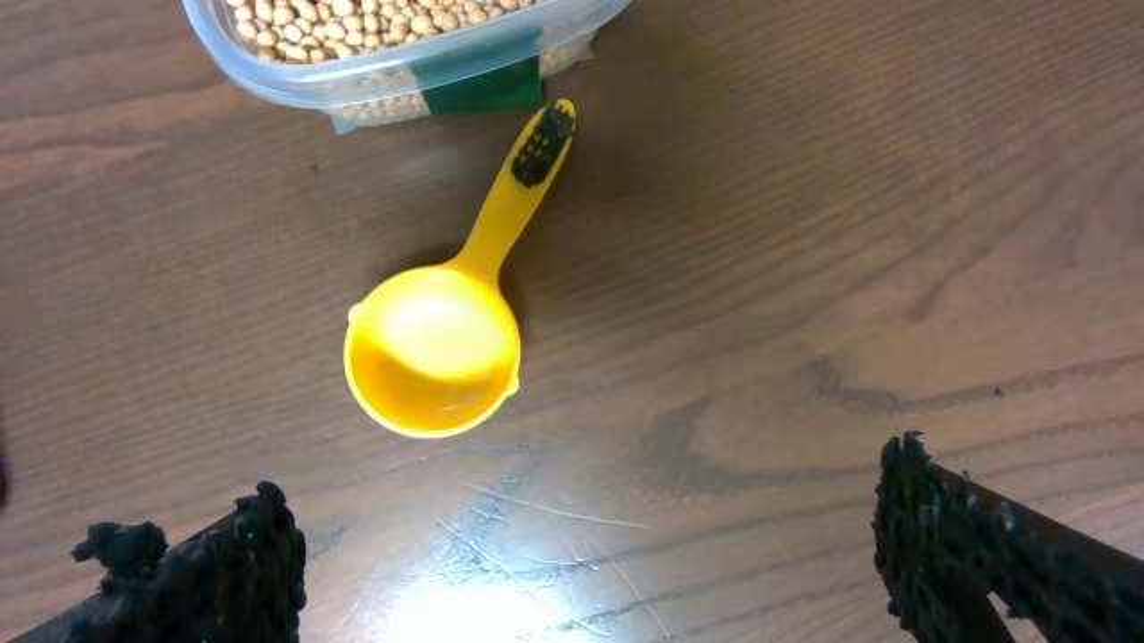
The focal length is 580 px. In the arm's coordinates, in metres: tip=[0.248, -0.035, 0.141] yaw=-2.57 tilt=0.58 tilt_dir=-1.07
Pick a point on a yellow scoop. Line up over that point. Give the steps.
Yellow scoop: at (431, 336)
Spot straight below the gripper: (551, 454)
Offset right in the picture ~ -0.048 m
Offset up in the picture ~ 0.046 m
Picture right, in the arm's axes = (cos(yaw), sin(yaw)) = (cos(-2.57), sin(-2.57)) = (-0.841, -0.541)
Picture up, in the arm's axes = (-sin(yaw), cos(yaw)) = (0.541, -0.841)
Move = offset right * picture right + offset up * picture up = -0.048 * (-0.841, -0.541) + 0.046 * (0.541, -0.841) = (0.065, -0.013) m
Target = tip + move = (0.248, -0.035) + (0.065, -0.013) = (0.313, -0.048) m
Length of the move = sqrt(0.065**2 + (-0.013)**2) = 0.066 m
Lined up before moving (within 0.02 m)? 0.066 >= 0.02, so no
